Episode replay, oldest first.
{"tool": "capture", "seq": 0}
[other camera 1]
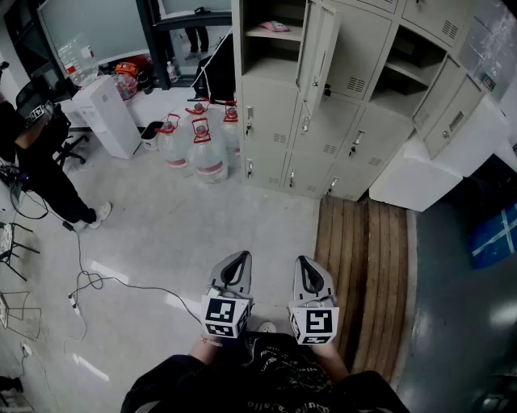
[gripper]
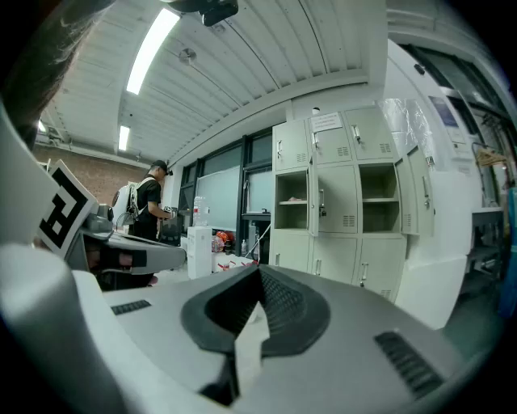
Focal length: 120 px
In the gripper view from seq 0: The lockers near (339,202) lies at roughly 0.66 m from the camera.
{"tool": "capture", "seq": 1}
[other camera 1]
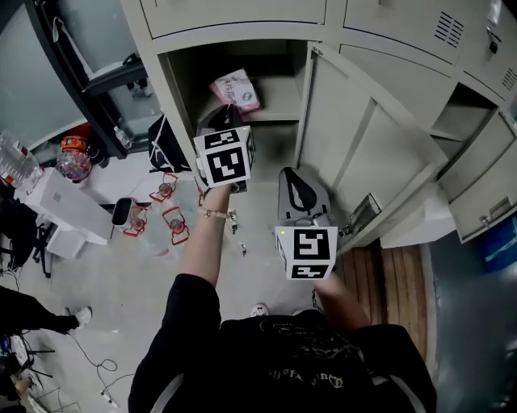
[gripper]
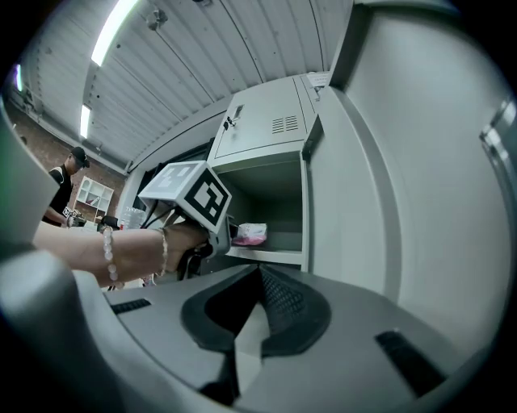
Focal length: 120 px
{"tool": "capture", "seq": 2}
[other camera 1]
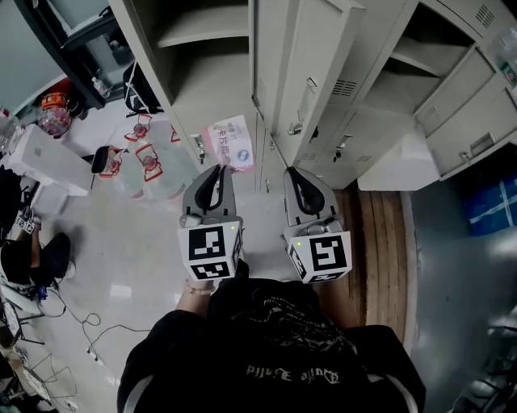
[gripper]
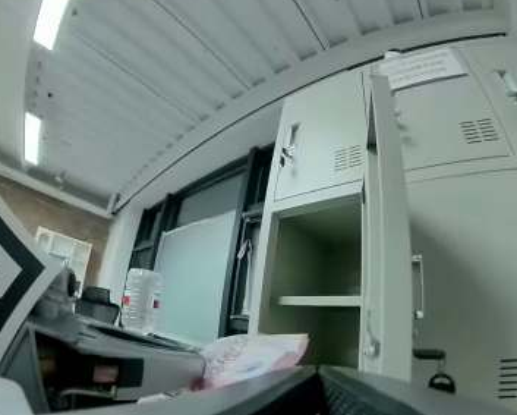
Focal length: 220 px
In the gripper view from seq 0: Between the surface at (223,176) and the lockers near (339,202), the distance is 2.24 m.
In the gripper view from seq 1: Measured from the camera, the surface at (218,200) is 0.14 m away.
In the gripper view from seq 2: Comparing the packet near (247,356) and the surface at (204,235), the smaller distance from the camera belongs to the packet near (247,356).
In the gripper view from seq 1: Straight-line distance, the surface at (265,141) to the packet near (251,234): 0.23 m.
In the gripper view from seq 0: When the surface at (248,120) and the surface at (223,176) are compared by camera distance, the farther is the surface at (223,176).
